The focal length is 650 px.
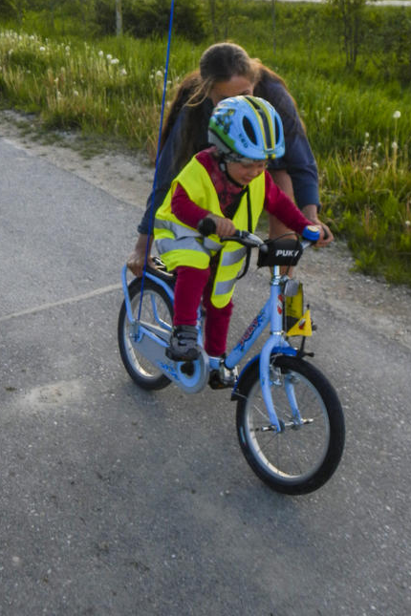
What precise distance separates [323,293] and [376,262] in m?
0.57

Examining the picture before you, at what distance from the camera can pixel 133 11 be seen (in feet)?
52.1

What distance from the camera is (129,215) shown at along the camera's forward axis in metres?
5.98

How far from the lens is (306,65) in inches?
480

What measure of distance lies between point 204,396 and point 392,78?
9267 millimetres

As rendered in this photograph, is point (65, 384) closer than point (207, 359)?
No

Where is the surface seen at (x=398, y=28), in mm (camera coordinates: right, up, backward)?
(3330, 4842, -10934)

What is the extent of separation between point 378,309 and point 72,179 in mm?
3793

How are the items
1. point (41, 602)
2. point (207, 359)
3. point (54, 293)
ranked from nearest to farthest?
point (41, 602) → point (207, 359) → point (54, 293)

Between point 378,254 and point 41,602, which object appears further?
point 378,254

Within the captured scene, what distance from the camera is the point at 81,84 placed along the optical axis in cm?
924

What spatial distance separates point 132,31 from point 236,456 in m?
15.0

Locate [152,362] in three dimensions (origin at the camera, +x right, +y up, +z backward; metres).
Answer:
(-0.27, -0.28, -3.42)

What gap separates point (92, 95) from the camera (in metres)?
8.87

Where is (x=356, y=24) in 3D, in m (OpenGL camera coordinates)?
(2.91, 5.48, -12.24)

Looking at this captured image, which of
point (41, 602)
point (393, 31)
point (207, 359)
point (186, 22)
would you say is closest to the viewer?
point (41, 602)

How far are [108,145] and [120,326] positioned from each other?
188 inches

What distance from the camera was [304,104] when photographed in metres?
7.46

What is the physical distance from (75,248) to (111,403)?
212 centimetres

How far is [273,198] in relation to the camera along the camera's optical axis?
290cm

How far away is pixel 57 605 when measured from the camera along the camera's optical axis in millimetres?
2420

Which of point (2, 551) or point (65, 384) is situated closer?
point (2, 551)

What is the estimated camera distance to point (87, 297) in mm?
4570
